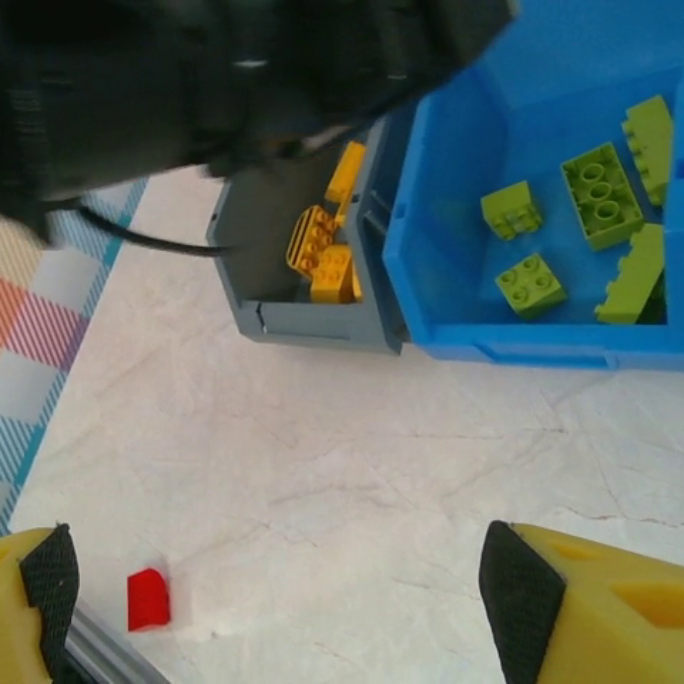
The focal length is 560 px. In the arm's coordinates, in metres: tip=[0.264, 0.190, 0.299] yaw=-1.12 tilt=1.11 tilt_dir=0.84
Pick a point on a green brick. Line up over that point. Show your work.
Green brick: at (529, 285)
Spot straight below the gripper: (618, 621)
Error right in the image ~ 0.008 m (measured in the arm's xy plane; from this camera angle, the point appears left of the landing spot)
Error up in the image ~ 0.196 m
Image right, in the arm's axes = (cos(yaw), sin(yaw)) = (cos(-1.12), sin(-1.12)) = (0.436, -0.900)
Image up, in the arm's axes = (-sin(yaw), cos(yaw)) = (0.900, 0.436)
Move = error right * image right + error up * image up = 0.008 * (0.436, -0.900) + 0.196 * (0.900, 0.436) = (0.180, 0.078) m
Target = tip + move = (0.264, 0.190) + (0.180, 0.078) = (0.444, 0.268) m
Distance to move = sqrt(0.180**2 + 0.078**2) = 0.196 m
Lined up before moving (within 0.02 m)? 0.196 >= 0.02, so no
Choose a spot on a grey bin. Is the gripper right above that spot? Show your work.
Grey bin: at (261, 207)
Spot straight below the gripper: (618, 621)
Error right in the image ~ -0.172 m
Error up in the image ~ 0.331 m
Image right, in the arm's axes = (cos(yaw), sin(yaw)) = (cos(-1.12), sin(-1.12)) = (0.436, -0.900)
Image up, in the arm's axes = (-sin(yaw), cos(yaw)) = (0.900, 0.436)
Move = error right * image right + error up * image up = -0.172 * (0.436, -0.900) + 0.331 * (0.900, 0.436) = (0.223, 0.299) m
Target = tip + move = (0.264, 0.190) + (0.223, 0.299) = (0.487, 0.489) m
Distance to move = sqrt(0.223**2 + 0.299**2) = 0.373 m
Lined up (within 0.02 m)? 0.373 >= 0.02, so no
